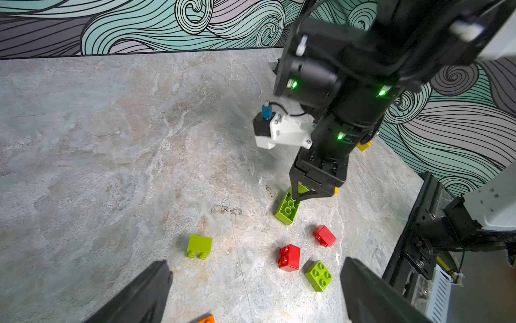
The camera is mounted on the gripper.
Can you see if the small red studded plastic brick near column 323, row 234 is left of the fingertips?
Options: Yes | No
No

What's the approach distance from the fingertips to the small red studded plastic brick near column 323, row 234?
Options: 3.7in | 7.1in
7.1in

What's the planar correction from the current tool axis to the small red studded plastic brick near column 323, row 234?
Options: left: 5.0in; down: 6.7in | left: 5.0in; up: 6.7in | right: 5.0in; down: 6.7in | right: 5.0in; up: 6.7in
right: 5.0in; down: 6.7in

